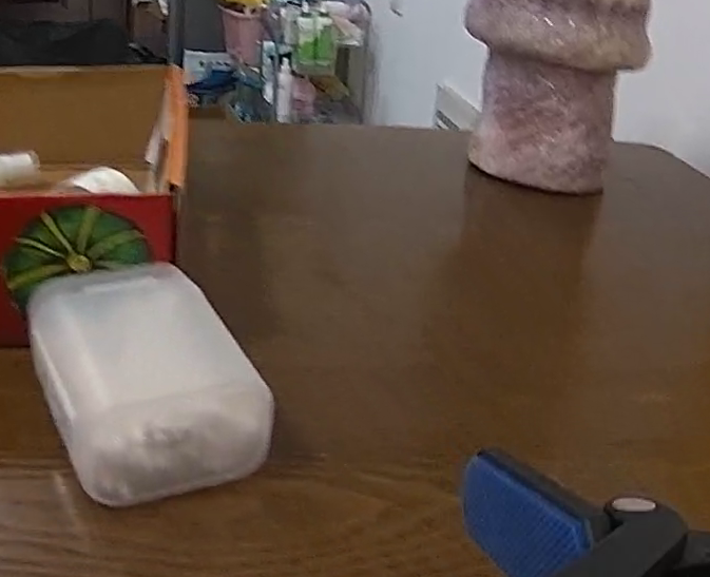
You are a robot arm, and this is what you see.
**Compared with pixel x=102, y=332, is pixel x=255, y=269 farther from the camera? Answer in JSON.**
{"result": true}

**Please estimate how far pixel x=237, y=560 lies from pixel x=261, y=473. Use mm. Answer in JSON.**
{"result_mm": 42}

**How far away from the viewer does pixel x=237, y=560 sit (mm)? Answer in JSON.**
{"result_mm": 228}

**What depth does the camera see pixel x=2, y=185 at (mm)? Answer in JSON.**
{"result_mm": 442}

**Along the viewing direction, how far away is pixel x=261, y=473 (mm)? Answer in JSON.**
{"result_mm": 265}

**quick check: pixel x=275, y=154 or pixel x=253, y=549 closer to cam? Answer in JSON.**
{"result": "pixel x=253, y=549"}

**Pixel x=253, y=549 and pixel x=102, y=332: distance (mm)? Answer in JSON.**
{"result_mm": 88}

